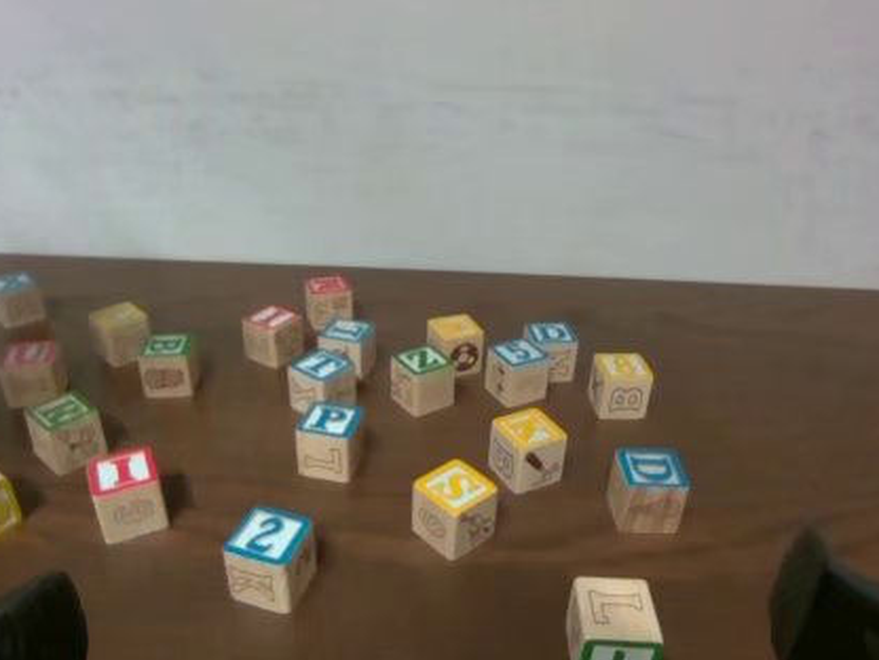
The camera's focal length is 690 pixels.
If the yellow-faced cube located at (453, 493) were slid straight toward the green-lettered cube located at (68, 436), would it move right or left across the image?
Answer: left
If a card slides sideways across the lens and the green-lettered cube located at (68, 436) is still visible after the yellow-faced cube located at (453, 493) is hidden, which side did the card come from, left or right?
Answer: right
